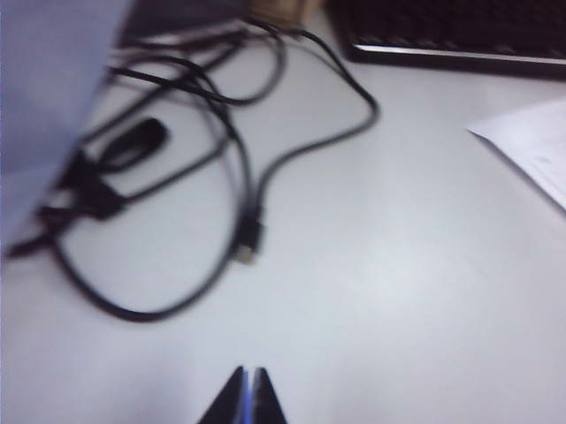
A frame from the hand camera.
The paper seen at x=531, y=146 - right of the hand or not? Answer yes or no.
yes

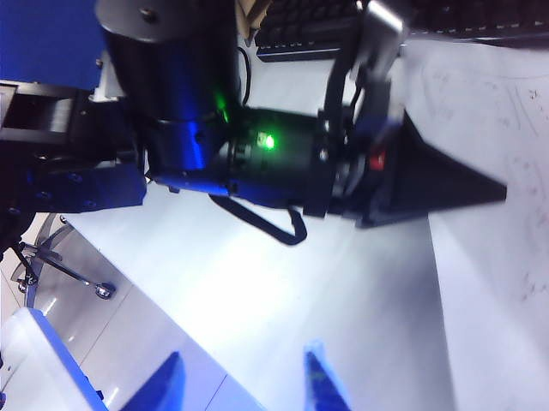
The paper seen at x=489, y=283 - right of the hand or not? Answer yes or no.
yes

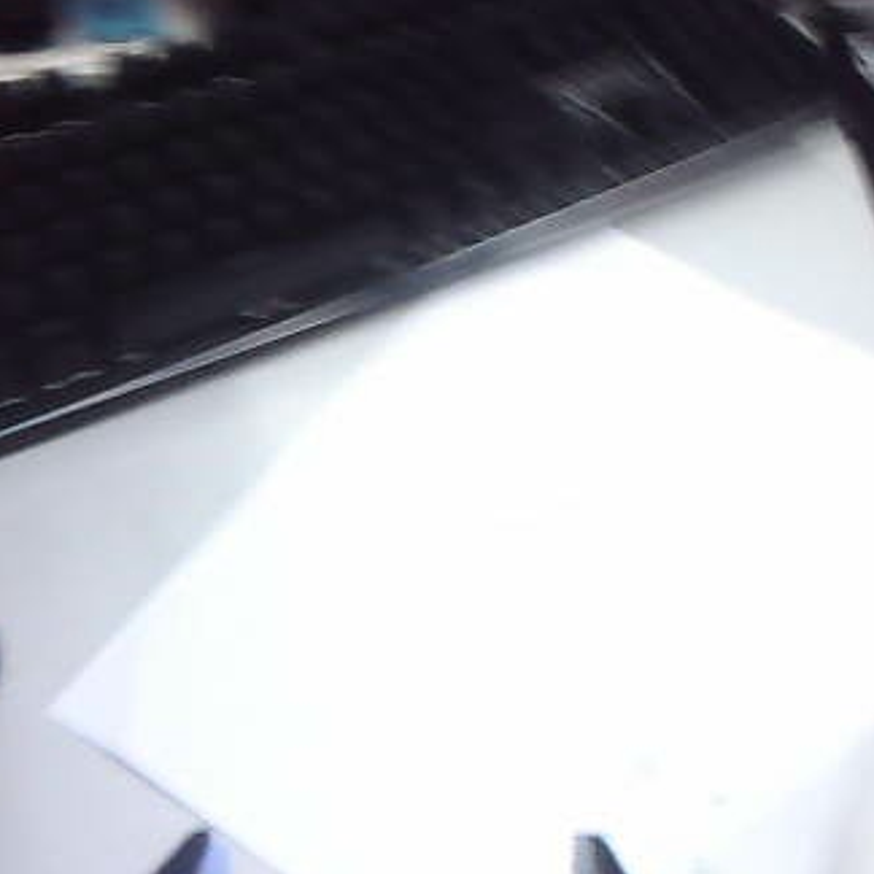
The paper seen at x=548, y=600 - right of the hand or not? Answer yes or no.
yes

